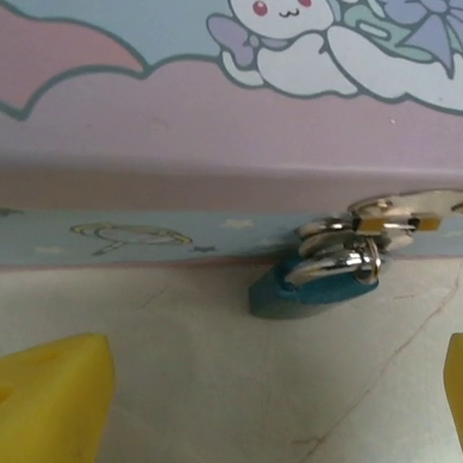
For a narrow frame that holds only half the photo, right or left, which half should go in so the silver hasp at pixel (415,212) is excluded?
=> left
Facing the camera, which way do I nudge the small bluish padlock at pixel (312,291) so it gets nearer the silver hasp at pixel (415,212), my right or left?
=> left
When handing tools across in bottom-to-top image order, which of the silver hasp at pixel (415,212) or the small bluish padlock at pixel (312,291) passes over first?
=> the small bluish padlock
